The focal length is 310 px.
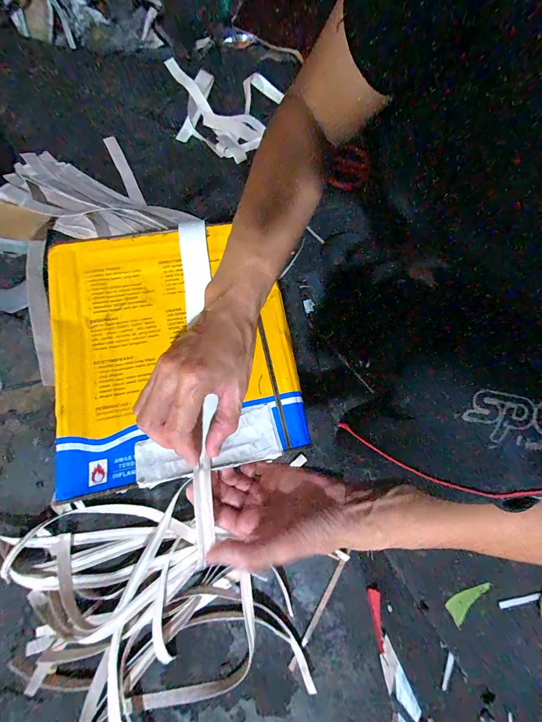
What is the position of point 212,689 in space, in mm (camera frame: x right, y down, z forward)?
(-76, 431, 403)

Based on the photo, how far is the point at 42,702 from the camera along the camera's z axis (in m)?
0.411

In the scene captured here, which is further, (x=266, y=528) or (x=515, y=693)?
(x=515, y=693)

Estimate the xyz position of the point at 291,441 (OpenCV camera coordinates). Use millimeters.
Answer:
(19, 75, 285)

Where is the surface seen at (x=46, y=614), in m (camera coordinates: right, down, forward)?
(-0.299, 0.339, 0.410)

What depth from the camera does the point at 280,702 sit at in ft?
1.357

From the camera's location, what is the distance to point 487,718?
0.419m

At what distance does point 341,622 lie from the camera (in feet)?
1.478

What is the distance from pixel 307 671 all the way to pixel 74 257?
599 mm

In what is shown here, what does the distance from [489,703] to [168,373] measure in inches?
24.78

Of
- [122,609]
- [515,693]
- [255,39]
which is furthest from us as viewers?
[255,39]

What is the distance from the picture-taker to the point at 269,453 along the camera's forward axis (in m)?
0.278

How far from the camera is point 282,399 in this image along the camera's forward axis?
0.980ft

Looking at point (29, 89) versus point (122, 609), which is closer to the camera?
point (122, 609)

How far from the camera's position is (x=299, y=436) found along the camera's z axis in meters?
0.289

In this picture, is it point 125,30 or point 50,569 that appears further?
point 125,30

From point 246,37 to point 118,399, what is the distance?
36.30 inches

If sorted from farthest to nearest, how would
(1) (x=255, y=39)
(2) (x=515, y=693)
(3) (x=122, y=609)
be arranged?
(1) (x=255, y=39) > (2) (x=515, y=693) > (3) (x=122, y=609)

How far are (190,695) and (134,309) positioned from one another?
0.496 m

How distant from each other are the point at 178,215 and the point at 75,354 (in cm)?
42.0

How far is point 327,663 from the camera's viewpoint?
0.430 metres

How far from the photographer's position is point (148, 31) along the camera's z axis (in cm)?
81.5

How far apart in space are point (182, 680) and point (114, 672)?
0.088 metres
